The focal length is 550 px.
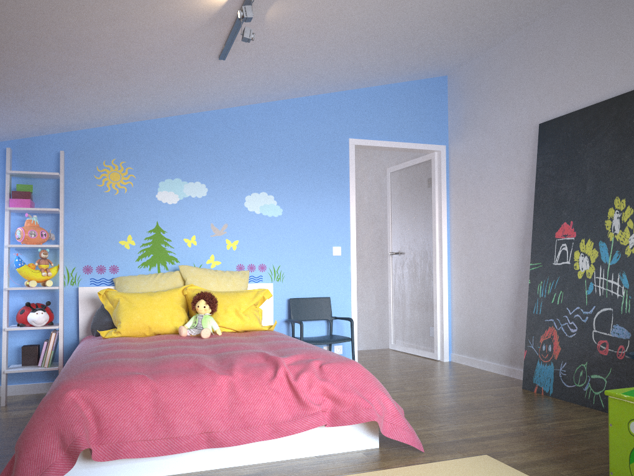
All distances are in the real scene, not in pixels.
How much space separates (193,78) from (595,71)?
108 inches

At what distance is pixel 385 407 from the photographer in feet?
8.82

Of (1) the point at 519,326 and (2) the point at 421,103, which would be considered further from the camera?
(2) the point at 421,103

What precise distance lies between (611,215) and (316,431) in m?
2.35

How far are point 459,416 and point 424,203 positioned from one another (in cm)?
278

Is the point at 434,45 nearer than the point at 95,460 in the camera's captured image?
No

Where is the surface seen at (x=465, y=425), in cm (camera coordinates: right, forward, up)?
(86, 313, -108)

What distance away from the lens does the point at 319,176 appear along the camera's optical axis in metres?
5.03

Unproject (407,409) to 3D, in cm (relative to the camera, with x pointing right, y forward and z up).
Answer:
(59, 353, -111)

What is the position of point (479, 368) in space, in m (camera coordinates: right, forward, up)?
(1.48, 4.94, -1.18)

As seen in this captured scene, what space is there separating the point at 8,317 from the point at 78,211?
3.09 ft

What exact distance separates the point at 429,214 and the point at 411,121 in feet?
3.09

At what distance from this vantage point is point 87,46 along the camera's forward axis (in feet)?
9.46

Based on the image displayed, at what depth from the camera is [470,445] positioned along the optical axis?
2.78 m

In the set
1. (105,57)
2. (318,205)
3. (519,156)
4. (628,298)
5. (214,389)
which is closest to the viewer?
(214,389)

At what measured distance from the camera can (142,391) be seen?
243cm

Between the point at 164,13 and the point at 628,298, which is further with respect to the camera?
the point at 628,298

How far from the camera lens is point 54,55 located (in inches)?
114

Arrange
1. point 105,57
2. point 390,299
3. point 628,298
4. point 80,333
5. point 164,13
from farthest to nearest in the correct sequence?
1. point 390,299
2. point 80,333
3. point 628,298
4. point 105,57
5. point 164,13

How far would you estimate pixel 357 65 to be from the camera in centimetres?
443

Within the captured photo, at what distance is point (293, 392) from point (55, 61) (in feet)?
7.01

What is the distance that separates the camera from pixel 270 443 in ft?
8.44

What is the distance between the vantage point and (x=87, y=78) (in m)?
3.33
